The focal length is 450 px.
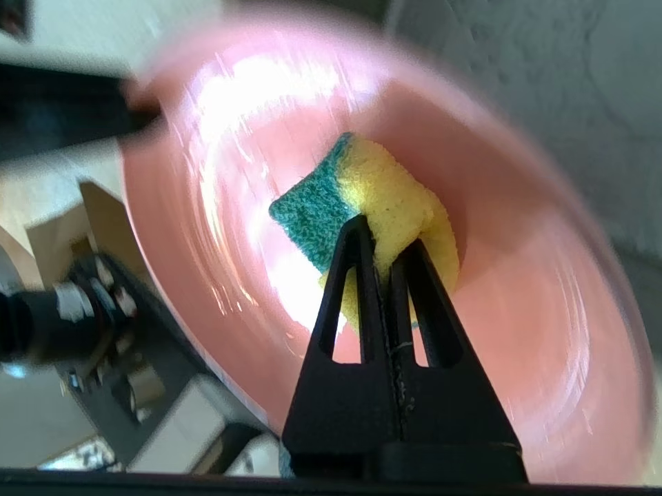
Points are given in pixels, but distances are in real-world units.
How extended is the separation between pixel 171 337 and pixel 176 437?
0.321 ft

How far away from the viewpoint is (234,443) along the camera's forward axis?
0.417 metres

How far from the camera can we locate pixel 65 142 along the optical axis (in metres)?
0.151

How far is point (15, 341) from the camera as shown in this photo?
414 mm

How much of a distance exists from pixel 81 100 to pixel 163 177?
0.160 ft

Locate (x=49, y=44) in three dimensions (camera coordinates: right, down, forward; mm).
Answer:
(-294, -212, 465)

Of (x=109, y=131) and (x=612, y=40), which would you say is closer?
(x=109, y=131)

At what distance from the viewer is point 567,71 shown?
0.386m

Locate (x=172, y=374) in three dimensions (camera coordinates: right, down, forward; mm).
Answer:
(-162, 129, 453)

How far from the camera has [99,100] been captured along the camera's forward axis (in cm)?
14.8

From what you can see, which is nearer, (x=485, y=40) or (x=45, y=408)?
(x=485, y=40)

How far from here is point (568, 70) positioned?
0.385m

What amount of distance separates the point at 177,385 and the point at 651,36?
20.50 inches

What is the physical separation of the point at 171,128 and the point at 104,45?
1.049 feet

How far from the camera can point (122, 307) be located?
1.602 feet

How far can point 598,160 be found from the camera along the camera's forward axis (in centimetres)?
38.3

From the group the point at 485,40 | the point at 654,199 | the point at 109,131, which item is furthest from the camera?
the point at 485,40
